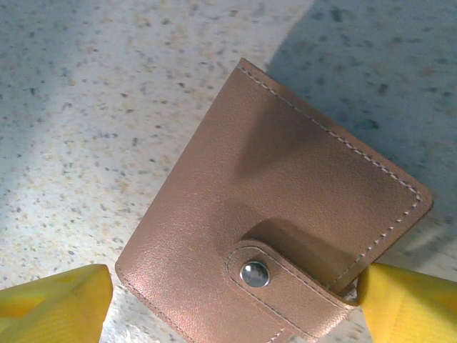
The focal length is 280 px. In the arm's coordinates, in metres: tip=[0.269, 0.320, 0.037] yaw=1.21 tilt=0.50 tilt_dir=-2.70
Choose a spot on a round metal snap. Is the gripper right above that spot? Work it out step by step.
Round metal snap: pixel (255, 273)
Spot straight below the gripper: (235, 275)
Gap right in the picture: about 0.007 m
Gap up in the picture: about 0.003 m
Picture right, in the arm's axes = (cos(yaw), sin(yaw)) = (cos(1.21), sin(1.21)) = (0.353, 0.936)
Picture up, in the arm's axes = (-sin(yaw), cos(yaw)) = (-0.936, 0.353)
Move = gap right * picture right + gap up * picture up = 0.007 * (0.353, 0.936) + 0.003 * (-0.936, 0.353) = (0.000, 0.008) m
New position = tip + move = (0.269, 0.320) + (0.000, 0.008) = (0.269, 0.328) m
Distance to move = sqrt(0.000^2 + 0.008^2) = 0.008 m
Lined up (within 0.02 m)? 0.008 < 0.02, so yes
